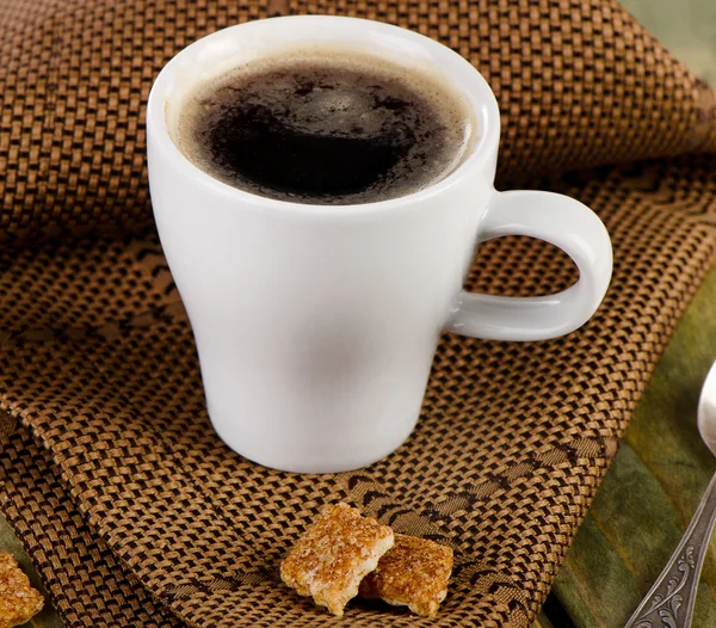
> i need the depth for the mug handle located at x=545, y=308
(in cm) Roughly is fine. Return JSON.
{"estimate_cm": 44}
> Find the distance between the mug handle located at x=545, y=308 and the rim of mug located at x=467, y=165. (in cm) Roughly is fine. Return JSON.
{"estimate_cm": 6}
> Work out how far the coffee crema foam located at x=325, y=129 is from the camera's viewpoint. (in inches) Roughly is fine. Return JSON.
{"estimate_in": 17}
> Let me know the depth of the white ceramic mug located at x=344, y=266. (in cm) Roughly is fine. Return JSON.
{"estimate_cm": 40}
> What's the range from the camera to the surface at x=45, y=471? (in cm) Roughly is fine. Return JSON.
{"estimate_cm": 44}
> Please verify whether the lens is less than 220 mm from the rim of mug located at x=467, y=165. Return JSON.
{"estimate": false}
